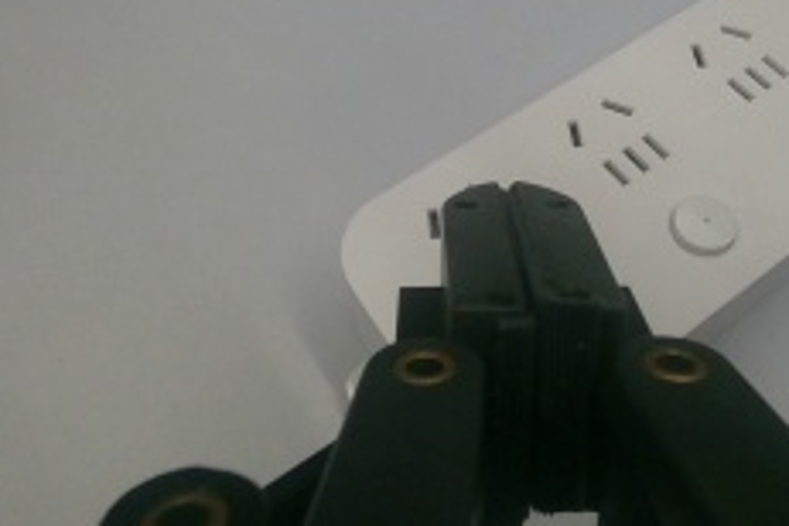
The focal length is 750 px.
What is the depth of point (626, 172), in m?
0.175
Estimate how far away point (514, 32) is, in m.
0.240
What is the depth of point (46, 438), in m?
0.178
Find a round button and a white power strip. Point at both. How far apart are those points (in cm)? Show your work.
Round button: pixel (701, 223), depth ≈ 16.7 cm
White power strip: pixel (725, 138), depth ≈ 17.9 cm
Offset across the image ≈ 2.3 cm
Depth offset = 17.9 − 16.7 = 1.2 cm
Total distance = √(offset across the image² + depth offset²) = √(2.3² + 1.2²) = 2.6 cm
